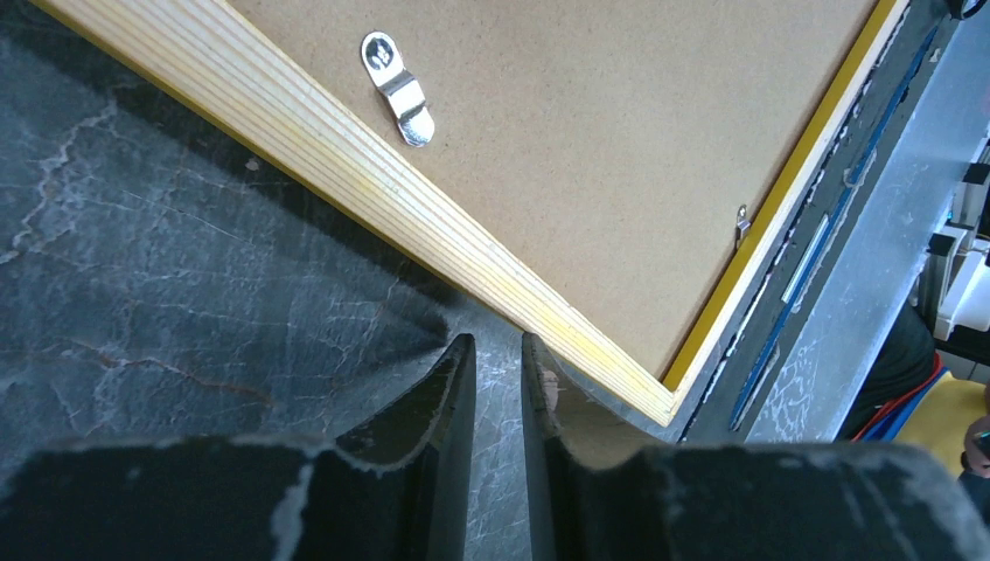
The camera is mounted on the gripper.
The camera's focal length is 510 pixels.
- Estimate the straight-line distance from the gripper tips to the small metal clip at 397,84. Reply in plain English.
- The Euclidean distance from the gripper fingertips to the small metal clip at 397,84 is 77 mm.
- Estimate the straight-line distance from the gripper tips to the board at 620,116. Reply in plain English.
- The Euclidean distance from the gripper fingertips to the board at 620,116 is 81 mm.
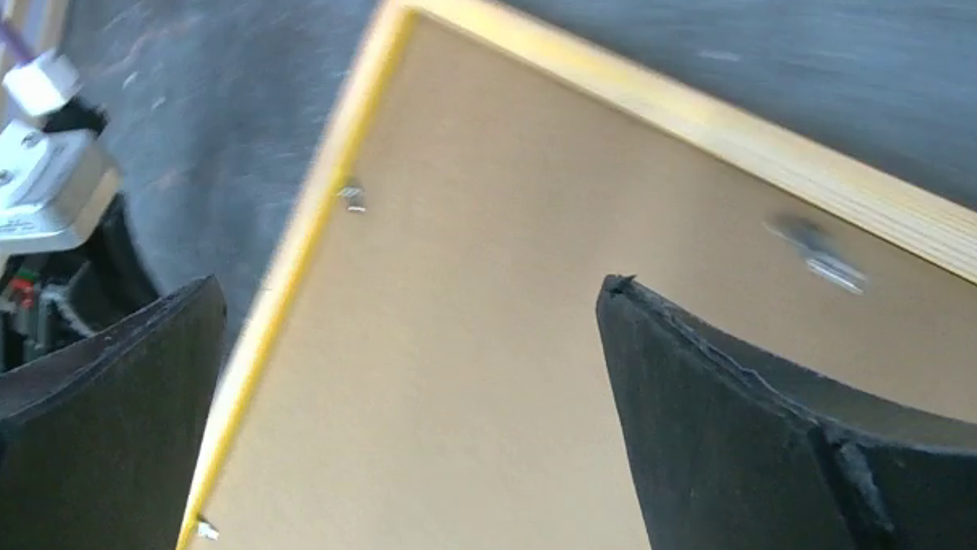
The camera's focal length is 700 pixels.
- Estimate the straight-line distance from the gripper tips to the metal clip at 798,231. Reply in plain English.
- The Euclidean distance from the gripper fingertips to the metal clip at 798,231 is 129 mm.
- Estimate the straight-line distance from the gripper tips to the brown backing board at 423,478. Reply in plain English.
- The Euclidean distance from the gripper fingertips to the brown backing board at 423,478 is 171 mm.
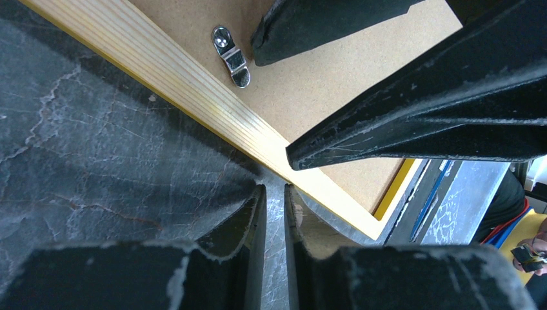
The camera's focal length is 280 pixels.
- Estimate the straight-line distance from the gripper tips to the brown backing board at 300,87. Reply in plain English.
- The Euclidean distance from the gripper fingertips to the brown backing board at 300,87 is 55 mm.
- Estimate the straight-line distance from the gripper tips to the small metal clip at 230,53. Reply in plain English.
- The Euclidean distance from the gripper fingertips to the small metal clip at 230,53 is 75 mm.
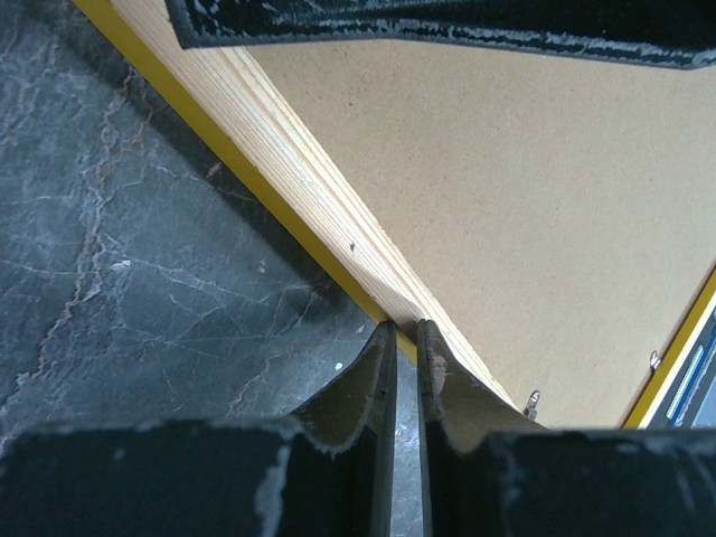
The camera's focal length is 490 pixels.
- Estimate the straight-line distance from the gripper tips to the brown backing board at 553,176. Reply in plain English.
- The Euclidean distance from the gripper fingertips to the brown backing board at 553,176 is 93 mm.
